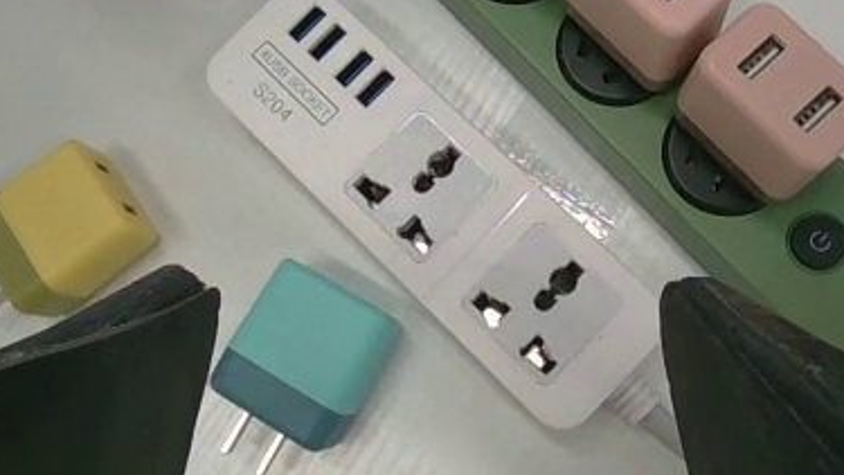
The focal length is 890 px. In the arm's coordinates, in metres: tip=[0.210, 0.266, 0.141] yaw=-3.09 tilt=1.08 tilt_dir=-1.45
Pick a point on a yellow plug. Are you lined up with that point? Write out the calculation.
Yellow plug: pixel (61, 226)
Spot straight below the gripper: (484, 326)
Gap right in the picture ≈ -0.134 m
Gap up in the picture ≈ 0.031 m
Picture right, in the arm's axes = (cos(yaw), sin(yaw)) = (cos(-3.09), sin(-3.09)) = (-0.999, -0.052)
Picture up, in the arm's axes = (-sin(yaw), cos(yaw)) = (0.052, -0.999)
Move = gap right × picture right + gap up × picture up = -0.134 × (-0.999, -0.052) + 0.031 × (0.052, -0.999) = (0.135, -0.024) m
Target = tip + move = (0.210, 0.266) + (0.135, -0.024) = (0.345, 0.242) m
Length of the move = √(0.135² + (-0.024)²) = 0.137 m
Lined up (within 0.02 m)? 0.137 ≥ 0.02, so no
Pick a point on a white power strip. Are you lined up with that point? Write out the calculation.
White power strip: pixel (516, 280)
Spot straight below the gripper: (484, 326)
Gap right in the picture ≈ 0.009 m
Gap up in the picture ≈ 0.013 m
Picture right, in the arm's axes = (cos(yaw), sin(yaw)) = (cos(-3.09), sin(-3.09)) = (-0.999, -0.052)
Picture up, in the arm's axes = (-sin(yaw), cos(yaw)) = (0.052, -0.999)
Move = gap right × picture right + gap up × picture up = 0.009 × (-0.999, -0.052) + 0.013 × (0.052, -0.999) = (-0.008, -0.013) m
Target = tip + move = (0.210, 0.266) + (-0.008, -0.013) = (0.202, 0.253) m
Length of the move = √((-0.008)² + (-0.013)²) = 0.015 m
Lined up (within 0.02 m)? 0.015 < 0.02, so yes
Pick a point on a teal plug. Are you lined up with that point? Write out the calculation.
Teal plug: pixel (302, 365)
Spot straight below the gripper: (484, 326)
Gap right in the picture ≈ -0.054 m
Gap up in the picture ≈ -0.011 m
Picture right, in the arm's axes = (cos(yaw), sin(yaw)) = (cos(-3.09), sin(-3.09)) = (-0.999, -0.052)
Picture up, in the arm's axes = (-sin(yaw), cos(yaw)) = (0.052, -0.999)
Move = gap right × picture right + gap up × picture up = -0.054 × (-0.999, -0.052) + (-0.011) × (0.052, -0.999) = (0.053, 0.014) m
Target = tip + move = (0.210, 0.266) + (0.053, 0.014) = (0.263, 0.280) m
Length of the move = √(0.053² + 0.014²) = 0.055 m
Lined up (within 0.02 m)? 0.055 ≥ 0.02, so no
